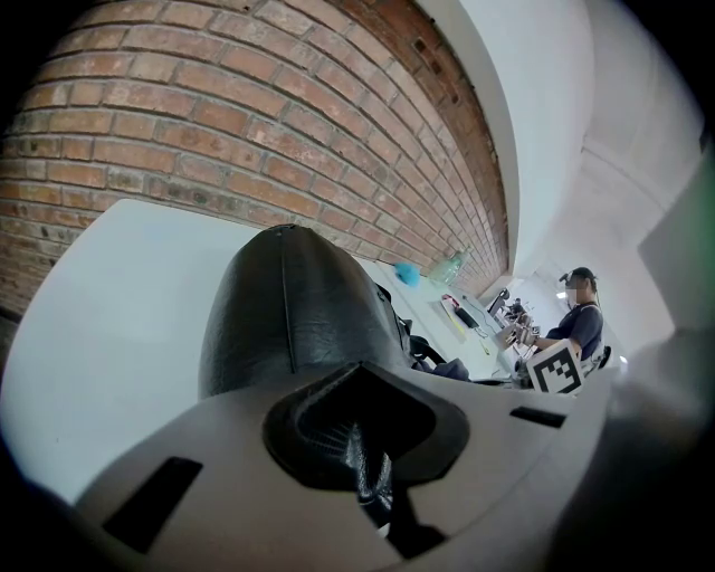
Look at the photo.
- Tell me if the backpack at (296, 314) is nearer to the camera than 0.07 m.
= no
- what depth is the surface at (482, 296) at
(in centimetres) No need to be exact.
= 275
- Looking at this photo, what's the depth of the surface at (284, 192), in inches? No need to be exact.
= 14
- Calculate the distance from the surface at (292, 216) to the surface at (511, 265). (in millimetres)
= 2801
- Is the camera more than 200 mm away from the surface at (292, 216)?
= yes
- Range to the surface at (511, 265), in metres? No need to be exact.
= 1.91
